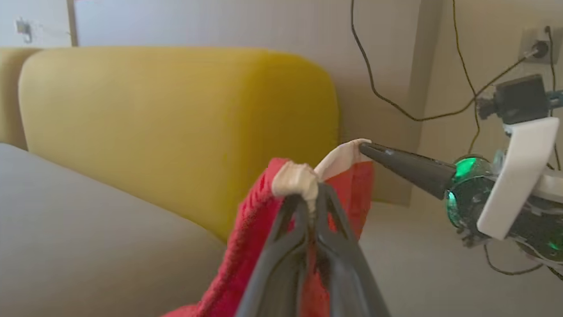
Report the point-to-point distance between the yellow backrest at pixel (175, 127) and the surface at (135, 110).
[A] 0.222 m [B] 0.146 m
B
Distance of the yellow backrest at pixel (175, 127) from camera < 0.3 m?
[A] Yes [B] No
B
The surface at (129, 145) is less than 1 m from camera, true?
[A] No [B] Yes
B
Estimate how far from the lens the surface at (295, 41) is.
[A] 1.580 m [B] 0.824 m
B
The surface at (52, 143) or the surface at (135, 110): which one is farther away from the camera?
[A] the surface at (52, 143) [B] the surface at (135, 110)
A
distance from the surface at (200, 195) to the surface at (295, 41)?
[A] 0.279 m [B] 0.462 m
B
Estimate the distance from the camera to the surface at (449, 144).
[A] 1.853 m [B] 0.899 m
B
